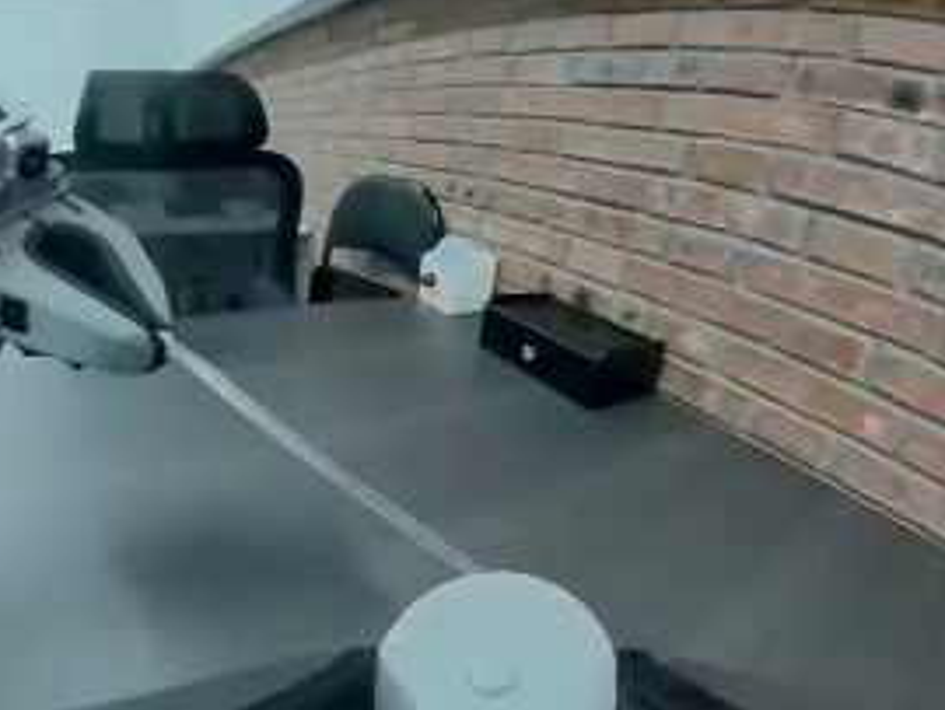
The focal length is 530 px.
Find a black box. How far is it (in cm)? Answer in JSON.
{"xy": [582, 355], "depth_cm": 66.7}
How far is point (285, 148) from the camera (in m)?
1.738
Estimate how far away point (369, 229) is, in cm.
120.1
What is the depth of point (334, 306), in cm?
91.5
